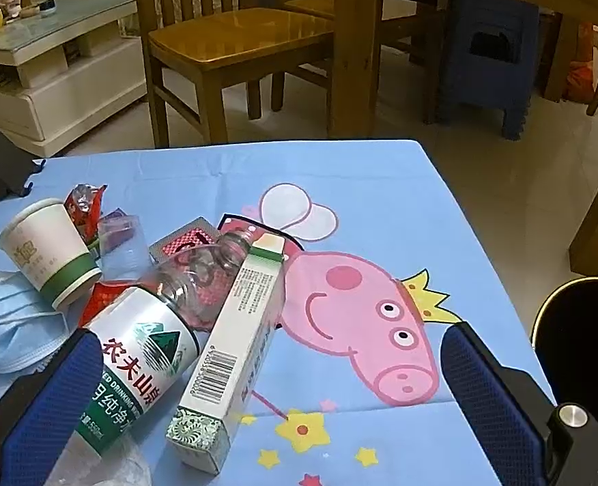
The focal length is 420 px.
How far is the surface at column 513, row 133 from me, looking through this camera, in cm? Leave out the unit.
142.9
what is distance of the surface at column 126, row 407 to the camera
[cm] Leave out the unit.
20.4
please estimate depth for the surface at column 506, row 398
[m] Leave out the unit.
0.078
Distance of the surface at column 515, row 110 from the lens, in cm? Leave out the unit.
136.4
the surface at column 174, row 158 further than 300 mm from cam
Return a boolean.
true
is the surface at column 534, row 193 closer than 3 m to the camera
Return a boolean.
true
